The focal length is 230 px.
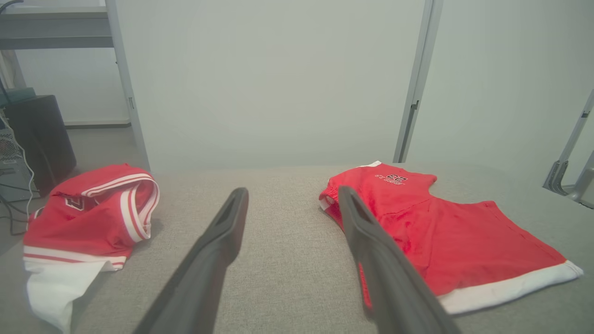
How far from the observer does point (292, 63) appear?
0.73m

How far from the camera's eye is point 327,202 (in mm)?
367

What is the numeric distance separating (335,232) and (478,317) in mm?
178

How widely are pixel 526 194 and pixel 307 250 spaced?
1.645 ft

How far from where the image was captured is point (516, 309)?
23.5 cm

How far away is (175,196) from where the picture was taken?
0.41 meters

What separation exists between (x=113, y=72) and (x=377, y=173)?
2.79 meters

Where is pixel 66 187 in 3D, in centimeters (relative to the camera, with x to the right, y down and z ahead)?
(-29.5, 1.3, 28.0)

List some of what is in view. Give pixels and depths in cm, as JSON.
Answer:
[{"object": "jersey", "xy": [88, 218], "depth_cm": 24.2}, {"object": "shorts", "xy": [441, 232], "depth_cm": 32.3}]

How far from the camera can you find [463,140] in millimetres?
964

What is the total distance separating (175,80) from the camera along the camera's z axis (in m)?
0.70

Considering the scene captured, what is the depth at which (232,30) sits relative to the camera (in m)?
0.67

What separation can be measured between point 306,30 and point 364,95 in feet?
0.95

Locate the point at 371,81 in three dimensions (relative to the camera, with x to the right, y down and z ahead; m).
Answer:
(0.263, -0.336, 0.798)

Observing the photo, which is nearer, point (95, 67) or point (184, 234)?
point (184, 234)

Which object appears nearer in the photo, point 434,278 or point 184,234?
point 434,278

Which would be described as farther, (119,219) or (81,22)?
(81,22)

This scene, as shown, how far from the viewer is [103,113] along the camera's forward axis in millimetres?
2332
